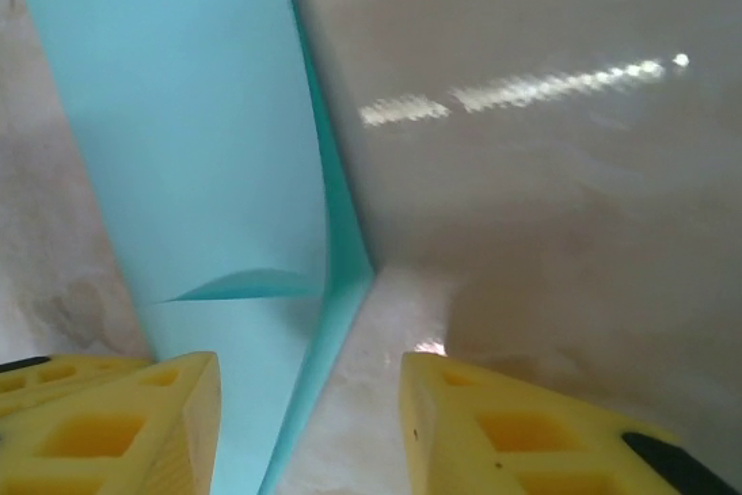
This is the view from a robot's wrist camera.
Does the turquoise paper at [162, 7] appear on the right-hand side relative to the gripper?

no

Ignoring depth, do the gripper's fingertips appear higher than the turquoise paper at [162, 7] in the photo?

No.

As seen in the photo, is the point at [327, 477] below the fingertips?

Yes.

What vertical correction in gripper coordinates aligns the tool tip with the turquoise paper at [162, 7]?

Go 0.054 m up.

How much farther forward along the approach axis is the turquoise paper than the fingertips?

Looks like 0.059 m.

